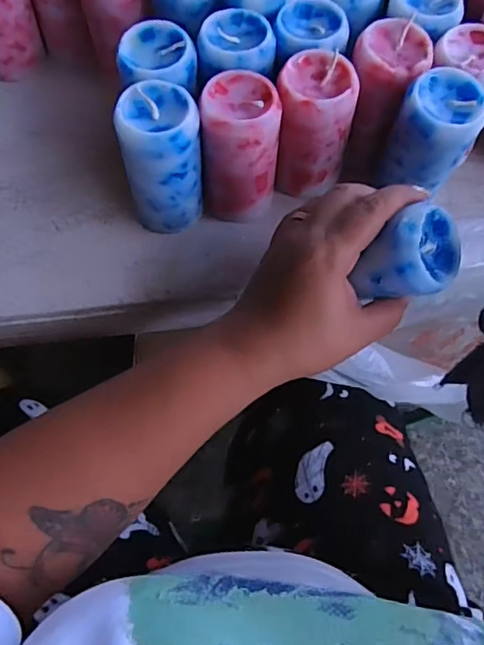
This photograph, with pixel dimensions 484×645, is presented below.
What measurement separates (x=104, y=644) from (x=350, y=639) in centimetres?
9.9

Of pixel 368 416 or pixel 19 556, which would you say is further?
pixel 368 416

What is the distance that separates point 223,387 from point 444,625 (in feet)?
0.489

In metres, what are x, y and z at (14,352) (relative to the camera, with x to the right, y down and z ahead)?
(-0.414, 0.055, 1.009)

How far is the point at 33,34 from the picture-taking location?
445 mm

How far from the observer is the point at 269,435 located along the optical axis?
0.530m

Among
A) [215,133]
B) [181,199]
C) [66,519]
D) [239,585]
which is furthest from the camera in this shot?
[181,199]

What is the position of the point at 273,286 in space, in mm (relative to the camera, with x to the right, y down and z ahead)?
(17, -20, 300)

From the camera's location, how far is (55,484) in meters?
0.286

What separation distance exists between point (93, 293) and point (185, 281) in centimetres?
6.4

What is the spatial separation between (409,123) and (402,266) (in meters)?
0.104

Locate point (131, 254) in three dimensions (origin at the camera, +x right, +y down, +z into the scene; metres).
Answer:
(-0.079, -0.049, 0.393)

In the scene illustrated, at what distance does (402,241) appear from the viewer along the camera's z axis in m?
0.287

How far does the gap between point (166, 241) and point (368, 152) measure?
163mm

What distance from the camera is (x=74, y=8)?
16.33 inches

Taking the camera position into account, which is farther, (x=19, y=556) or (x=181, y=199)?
(x=181, y=199)

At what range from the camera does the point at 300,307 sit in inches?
11.37

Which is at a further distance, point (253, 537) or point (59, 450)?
point (253, 537)

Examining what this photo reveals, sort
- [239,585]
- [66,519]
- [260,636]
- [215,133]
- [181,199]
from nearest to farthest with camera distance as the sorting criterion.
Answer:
1. [260,636]
2. [239,585]
3. [66,519]
4. [215,133]
5. [181,199]

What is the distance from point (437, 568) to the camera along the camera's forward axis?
0.425m

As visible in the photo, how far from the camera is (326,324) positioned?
292 mm

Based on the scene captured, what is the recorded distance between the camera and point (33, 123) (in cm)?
44.3

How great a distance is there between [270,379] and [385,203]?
113 millimetres
